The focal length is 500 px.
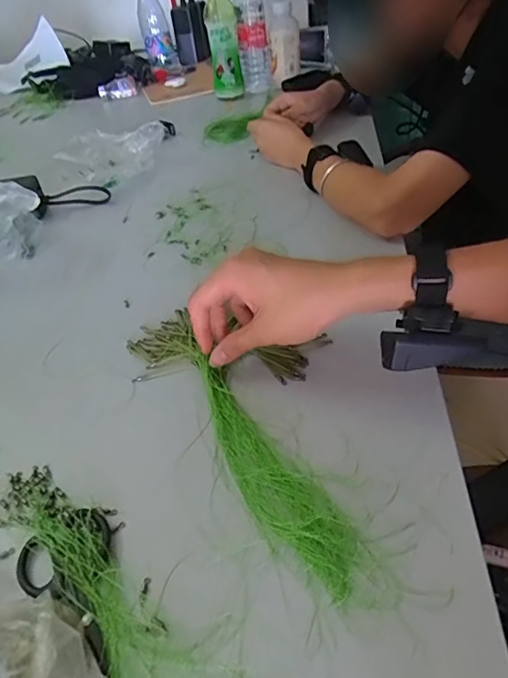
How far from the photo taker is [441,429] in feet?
1.29

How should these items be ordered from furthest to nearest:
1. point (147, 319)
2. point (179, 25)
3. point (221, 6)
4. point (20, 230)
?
point (179, 25)
point (221, 6)
point (20, 230)
point (147, 319)

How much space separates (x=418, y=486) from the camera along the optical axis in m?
0.36

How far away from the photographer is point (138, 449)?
413 millimetres

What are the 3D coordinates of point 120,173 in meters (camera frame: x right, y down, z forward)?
(-0.214, -0.264, 0.797)

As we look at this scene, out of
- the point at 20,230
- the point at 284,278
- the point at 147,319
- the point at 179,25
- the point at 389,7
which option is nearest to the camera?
the point at 284,278

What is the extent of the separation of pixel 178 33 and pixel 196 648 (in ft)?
4.70

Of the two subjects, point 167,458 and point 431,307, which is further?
point 167,458

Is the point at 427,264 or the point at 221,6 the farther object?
the point at 221,6

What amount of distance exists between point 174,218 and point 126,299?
0.18 meters

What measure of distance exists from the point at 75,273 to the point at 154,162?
333 mm

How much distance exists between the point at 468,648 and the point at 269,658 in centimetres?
11.0

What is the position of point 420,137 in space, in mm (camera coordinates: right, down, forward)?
(358, -434, 1069)

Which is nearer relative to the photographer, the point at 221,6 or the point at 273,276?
the point at 273,276

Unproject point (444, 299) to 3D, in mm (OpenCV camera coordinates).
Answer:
(138, -29, 362)

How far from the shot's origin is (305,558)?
0.33 metres

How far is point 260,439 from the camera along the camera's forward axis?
39.9 cm

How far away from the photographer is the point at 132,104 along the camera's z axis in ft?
3.79

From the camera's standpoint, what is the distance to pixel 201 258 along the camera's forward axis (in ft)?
2.02

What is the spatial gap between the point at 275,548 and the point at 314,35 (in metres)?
1.46

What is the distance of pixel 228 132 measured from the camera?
916 millimetres

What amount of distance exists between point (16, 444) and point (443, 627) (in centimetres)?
35.1

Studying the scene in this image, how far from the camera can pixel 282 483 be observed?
36.6cm
